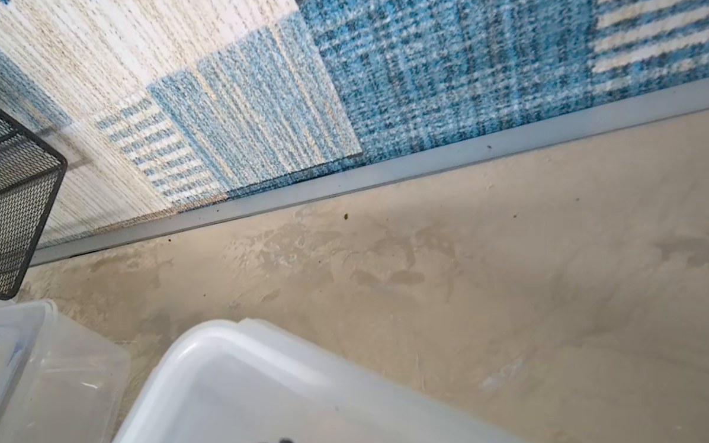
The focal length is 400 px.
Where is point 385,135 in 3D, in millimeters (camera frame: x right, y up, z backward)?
(20, 60, -322)

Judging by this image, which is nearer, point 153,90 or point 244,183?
point 153,90

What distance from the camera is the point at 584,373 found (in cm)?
19.8

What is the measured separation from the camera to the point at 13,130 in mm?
286

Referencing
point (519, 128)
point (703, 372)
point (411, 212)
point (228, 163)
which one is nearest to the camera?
point (703, 372)

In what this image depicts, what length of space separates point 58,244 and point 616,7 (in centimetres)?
54.8

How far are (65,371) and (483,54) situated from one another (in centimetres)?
33.7

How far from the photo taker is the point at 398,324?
0.779 ft

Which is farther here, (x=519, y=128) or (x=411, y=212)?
(x=519, y=128)

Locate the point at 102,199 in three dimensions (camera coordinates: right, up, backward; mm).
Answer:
(-275, 23, -393)

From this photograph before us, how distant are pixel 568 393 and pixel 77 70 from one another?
36.5cm

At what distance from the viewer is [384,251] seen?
0.873ft

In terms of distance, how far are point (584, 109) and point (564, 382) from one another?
0.176 m

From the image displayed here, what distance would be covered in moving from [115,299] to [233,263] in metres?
0.136

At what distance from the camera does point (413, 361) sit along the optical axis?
0.224 metres

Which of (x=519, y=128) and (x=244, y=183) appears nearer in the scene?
(x=519, y=128)

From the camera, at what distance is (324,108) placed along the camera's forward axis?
1.000 ft

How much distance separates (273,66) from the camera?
28.0cm

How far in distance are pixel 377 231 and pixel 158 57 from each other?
0.638 ft

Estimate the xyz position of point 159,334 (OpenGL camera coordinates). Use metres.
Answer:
(-0.159, -0.086, -0.298)

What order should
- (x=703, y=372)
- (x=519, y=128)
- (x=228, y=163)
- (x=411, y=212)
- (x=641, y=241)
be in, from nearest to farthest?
(x=703, y=372) → (x=641, y=241) → (x=411, y=212) → (x=519, y=128) → (x=228, y=163)

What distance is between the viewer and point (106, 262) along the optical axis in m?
0.373

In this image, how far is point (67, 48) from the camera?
26.7cm
